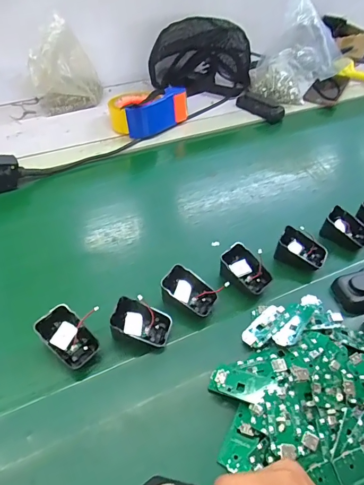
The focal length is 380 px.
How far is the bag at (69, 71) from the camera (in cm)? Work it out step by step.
Edge pixels: (53, 14), (89, 107)
True size: about 20.5 cm
Apparent size = sqrt((89 - 53)^2 + (107 - 14)^2) = 100 px
Distance from the camera = focal length * true size / apparent size = 380 * 20.5 / 100 = 77.9 cm
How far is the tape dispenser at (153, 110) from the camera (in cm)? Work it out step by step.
Edge pixels: (110, 119), (187, 106)
True size: about 15.9 cm
Apparent size = sqrt((187 - 110)^2 + (119 - 106)^2) = 78 px
Distance from the camera = focal length * true size / apparent size = 380 * 15.9 / 78 = 77.5 cm
